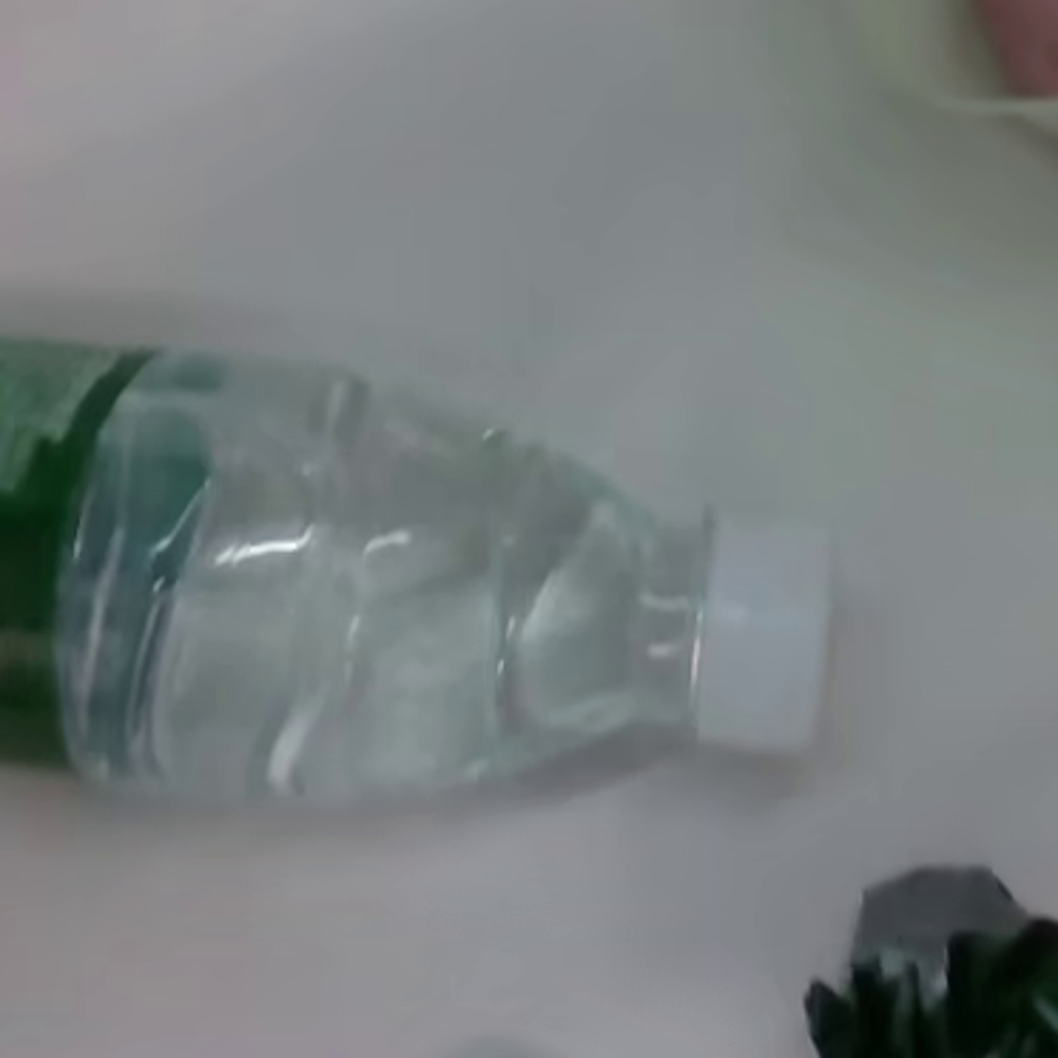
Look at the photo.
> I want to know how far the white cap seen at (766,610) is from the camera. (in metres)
0.237 m
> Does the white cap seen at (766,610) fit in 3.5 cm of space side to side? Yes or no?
yes
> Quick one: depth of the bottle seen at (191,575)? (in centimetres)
22.4 cm
